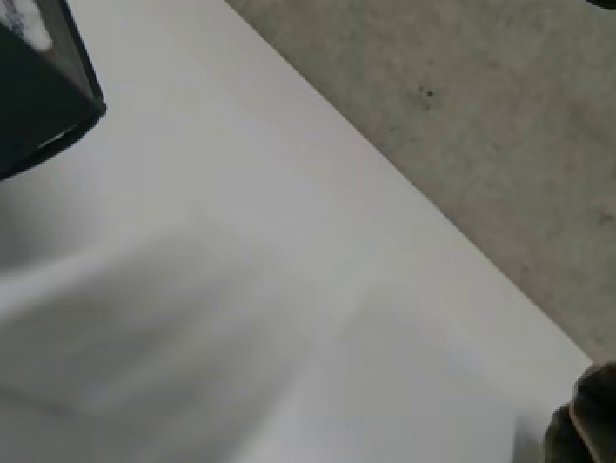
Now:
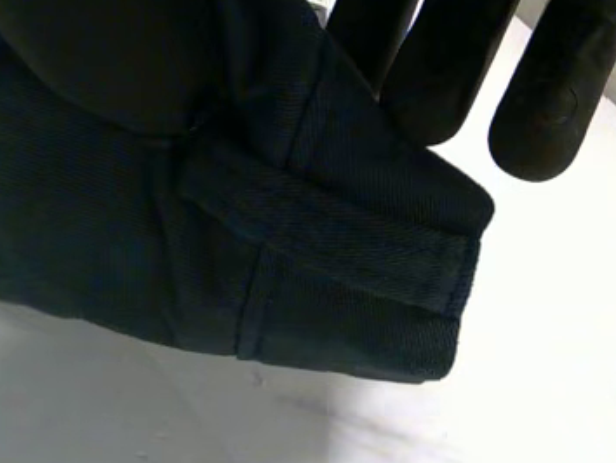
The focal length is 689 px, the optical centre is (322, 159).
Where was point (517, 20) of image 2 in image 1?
[290, 69]
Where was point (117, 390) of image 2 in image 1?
out of view
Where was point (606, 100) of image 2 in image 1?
[365, 142]
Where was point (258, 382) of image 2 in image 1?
out of view
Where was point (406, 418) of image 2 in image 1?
[98, 403]
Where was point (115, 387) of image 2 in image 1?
out of view
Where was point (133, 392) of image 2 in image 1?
out of view
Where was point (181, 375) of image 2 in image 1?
out of view
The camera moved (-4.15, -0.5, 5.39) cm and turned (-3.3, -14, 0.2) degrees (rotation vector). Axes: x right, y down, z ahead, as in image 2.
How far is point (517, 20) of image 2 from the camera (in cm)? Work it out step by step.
Match in image 1: (290, 69)
Lens distortion: small
Corrected for the turn = (290, 69) rotated by (3.3, 14, -0.2) degrees = (460, 26)
Disparity in x = 460 - 517 = -57 px
Pixels from centre = 460 - 322 = 138 px
Depth = (focal length * move right - pixels from centre * move ahead) / disparity = (689 * (-4.15) - 138 * 5.39) / (-57) = (-2859.35 - 743.82) / (-57) = -3603.17 / (-57) = 63.2 cm
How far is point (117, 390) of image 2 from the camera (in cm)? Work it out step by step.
Match in image 1: out of view, so can't triangulate
Estimated depth: about 15.7 cm
